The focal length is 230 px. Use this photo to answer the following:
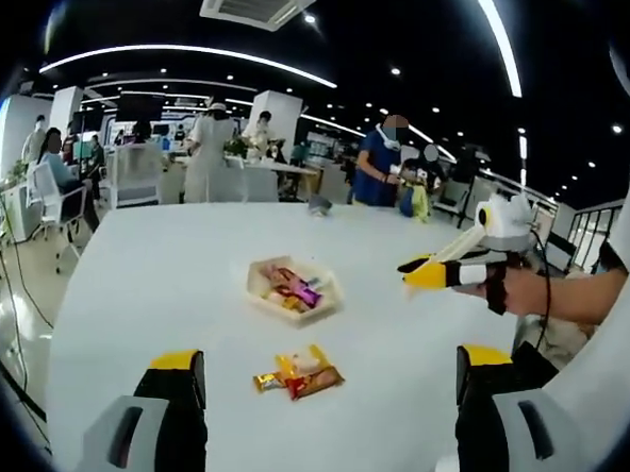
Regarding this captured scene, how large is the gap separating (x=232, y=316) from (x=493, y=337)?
0.644 m

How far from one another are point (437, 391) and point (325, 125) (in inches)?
244.71

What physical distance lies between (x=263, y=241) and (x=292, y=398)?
539mm

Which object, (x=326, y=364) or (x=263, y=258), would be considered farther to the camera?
(x=263, y=258)

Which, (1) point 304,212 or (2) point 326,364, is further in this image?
(1) point 304,212

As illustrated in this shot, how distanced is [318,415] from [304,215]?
98.0 centimetres

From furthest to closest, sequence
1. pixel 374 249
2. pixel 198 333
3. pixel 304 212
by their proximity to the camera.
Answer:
1. pixel 304 212
2. pixel 374 249
3. pixel 198 333

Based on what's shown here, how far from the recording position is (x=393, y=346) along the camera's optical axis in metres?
0.379

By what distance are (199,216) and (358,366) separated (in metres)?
0.788

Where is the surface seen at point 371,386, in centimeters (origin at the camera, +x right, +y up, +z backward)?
(8.5, -23.1, -28.3)

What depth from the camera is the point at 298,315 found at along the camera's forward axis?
15.67 inches

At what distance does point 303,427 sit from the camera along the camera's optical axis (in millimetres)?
205

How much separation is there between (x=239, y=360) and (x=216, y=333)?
0.069m

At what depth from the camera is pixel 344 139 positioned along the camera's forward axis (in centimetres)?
567.5

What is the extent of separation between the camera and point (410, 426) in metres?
0.210

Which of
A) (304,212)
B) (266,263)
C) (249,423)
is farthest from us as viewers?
(304,212)

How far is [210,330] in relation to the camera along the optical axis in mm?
330

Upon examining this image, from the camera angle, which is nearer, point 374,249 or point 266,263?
point 266,263

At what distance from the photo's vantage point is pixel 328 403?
0.810 ft

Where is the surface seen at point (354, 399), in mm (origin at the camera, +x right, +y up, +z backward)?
(54, -233, -258)

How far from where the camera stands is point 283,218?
1.023 meters

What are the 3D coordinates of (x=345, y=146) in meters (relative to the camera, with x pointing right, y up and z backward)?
(0.791, 2.420, -5.704)

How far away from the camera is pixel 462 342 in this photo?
1.313 ft
